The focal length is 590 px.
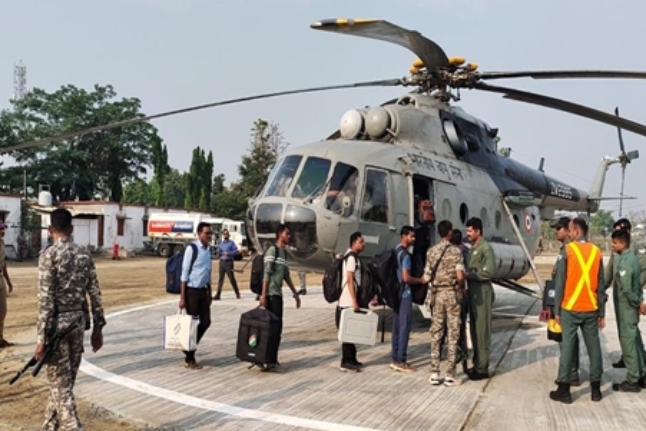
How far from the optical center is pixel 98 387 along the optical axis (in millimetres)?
6049

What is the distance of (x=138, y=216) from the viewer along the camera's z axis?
39.8m

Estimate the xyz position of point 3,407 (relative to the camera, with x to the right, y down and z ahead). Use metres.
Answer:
(-2.92, 1.76, 5.48)

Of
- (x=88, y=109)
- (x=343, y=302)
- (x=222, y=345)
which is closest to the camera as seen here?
(x=343, y=302)

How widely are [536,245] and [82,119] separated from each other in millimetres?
42681

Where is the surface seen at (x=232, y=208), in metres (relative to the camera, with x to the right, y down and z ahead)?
(-7.86, -0.63, 51.58)

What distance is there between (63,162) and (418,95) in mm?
40971

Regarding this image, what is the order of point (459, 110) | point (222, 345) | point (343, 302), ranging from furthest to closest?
point (459, 110), point (222, 345), point (343, 302)

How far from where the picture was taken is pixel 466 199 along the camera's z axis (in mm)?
9749

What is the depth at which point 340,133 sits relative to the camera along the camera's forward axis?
9.64 meters

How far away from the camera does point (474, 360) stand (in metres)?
6.61

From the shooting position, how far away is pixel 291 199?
7.93 meters

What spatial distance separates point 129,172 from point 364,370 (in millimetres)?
45917

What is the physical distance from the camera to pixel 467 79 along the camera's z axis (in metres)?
9.43

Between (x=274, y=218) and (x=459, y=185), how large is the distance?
3.49m

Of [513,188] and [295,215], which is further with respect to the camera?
[513,188]

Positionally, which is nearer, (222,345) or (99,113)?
(222,345)

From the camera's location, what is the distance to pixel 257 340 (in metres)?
6.58

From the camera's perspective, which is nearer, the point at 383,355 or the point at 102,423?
the point at 102,423

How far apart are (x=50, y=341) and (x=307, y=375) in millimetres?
3027

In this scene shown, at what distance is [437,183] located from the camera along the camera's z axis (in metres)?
9.16

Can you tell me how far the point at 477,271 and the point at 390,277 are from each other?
0.99 metres

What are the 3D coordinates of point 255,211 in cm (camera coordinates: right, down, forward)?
(-92, -6, 806)
